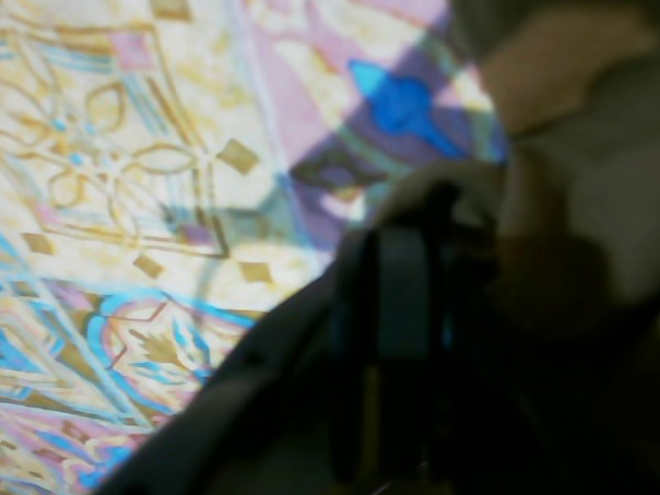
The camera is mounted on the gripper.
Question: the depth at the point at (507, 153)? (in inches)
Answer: The depth is 4.2 inches.

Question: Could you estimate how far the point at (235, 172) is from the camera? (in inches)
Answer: About 5.5 inches from the camera.

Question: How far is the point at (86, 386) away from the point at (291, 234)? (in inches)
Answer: roughly 5.3 inches

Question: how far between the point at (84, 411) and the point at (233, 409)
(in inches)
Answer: Approximately 8.1 inches.

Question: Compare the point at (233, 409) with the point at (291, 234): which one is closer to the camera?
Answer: The point at (233, 409) is closer.

